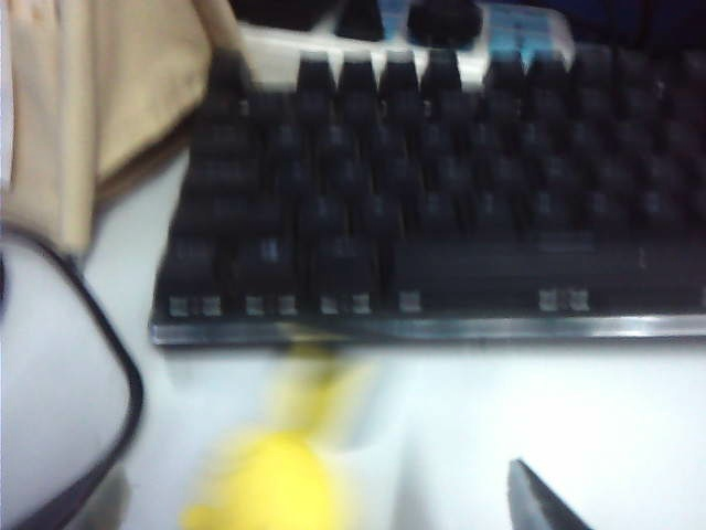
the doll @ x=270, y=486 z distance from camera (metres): 0.140
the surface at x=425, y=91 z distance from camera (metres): 0.209
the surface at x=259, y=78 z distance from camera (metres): 0.224
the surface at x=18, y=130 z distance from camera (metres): 0.172
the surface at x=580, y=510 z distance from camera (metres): 0.139
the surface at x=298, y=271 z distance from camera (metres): 0.154
